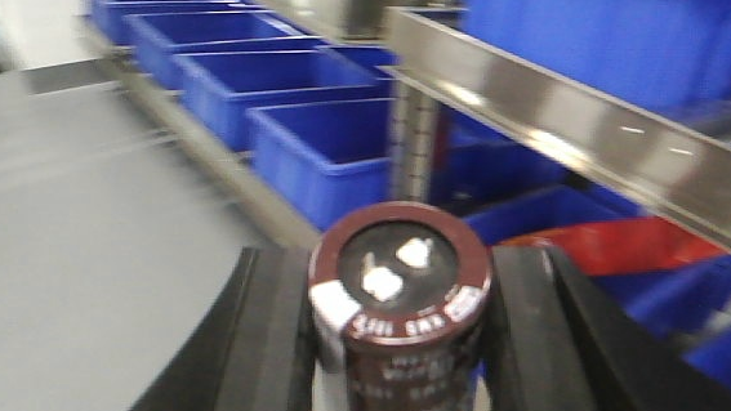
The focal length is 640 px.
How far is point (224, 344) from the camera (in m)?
0.085
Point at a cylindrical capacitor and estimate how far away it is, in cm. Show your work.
Pixel: (401, 271)
Edge pixels: (317, 326), (478, 326)
Size in the image = 478 - 317 = 161 px
Real size ≈ 2.3 cm
Distance from the camera = focal length × real size / size in the image = 640 × 2.3 / 161 = 9.1 cm
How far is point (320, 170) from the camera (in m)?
1.393
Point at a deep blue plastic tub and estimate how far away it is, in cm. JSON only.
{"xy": [249, 71], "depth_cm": 206.0}
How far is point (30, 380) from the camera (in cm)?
145.4
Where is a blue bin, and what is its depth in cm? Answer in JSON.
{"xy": [664, 26], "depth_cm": 72.2}
